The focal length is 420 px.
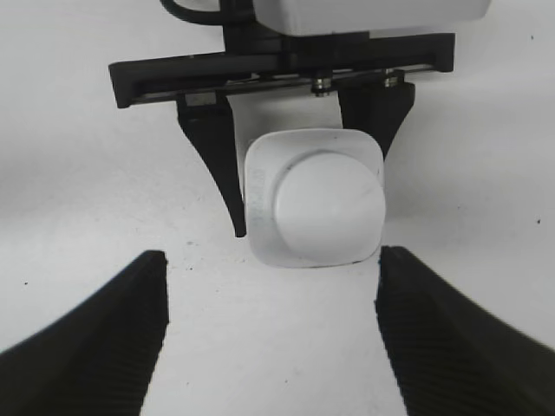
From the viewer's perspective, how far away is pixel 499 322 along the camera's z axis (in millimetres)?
82

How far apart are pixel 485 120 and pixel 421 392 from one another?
0.217 metres

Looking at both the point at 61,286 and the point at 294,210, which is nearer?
the point at 294,210

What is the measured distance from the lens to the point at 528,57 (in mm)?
263

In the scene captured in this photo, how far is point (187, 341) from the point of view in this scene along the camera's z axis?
273 millimetres

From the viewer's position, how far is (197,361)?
275mm

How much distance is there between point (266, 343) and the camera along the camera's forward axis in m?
0.279

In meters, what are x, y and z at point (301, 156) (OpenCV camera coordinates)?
(0.009, -0.014, 0.171)

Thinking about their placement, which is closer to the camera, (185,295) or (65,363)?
(65,363)

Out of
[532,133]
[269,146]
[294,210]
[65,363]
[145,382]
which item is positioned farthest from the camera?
[532,133]

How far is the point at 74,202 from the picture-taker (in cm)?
27.5

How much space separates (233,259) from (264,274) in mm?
22

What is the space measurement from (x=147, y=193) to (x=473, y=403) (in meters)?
0.238

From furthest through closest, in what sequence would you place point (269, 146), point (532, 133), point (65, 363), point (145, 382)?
point (532, 133) > point (269, 146) > point (145, 382) > point (65, 363)

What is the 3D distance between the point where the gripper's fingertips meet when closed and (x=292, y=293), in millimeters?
161

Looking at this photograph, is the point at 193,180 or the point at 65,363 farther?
the point at 193,180

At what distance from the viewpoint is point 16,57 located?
270mm

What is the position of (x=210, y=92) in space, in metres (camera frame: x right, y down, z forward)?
(-0.033, -0.047, 0.201)

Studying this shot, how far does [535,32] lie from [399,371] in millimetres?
245

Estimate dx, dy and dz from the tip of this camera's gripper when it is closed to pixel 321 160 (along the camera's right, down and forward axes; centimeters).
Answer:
(1.6, -3.7, 3.0)

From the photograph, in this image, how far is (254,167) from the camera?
0.174m

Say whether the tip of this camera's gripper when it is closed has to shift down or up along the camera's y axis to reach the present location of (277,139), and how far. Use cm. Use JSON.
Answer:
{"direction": "up", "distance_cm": 4.7}

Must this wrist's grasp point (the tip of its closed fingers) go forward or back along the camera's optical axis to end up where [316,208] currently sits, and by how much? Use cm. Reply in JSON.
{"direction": "forward", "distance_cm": 3.0}

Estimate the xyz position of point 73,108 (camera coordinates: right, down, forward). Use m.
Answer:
(-0.131, -0.053, 0.272)

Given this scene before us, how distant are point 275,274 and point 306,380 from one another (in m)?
0.072

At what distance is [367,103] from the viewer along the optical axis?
8.18 inches

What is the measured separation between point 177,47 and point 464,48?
0.179 metres
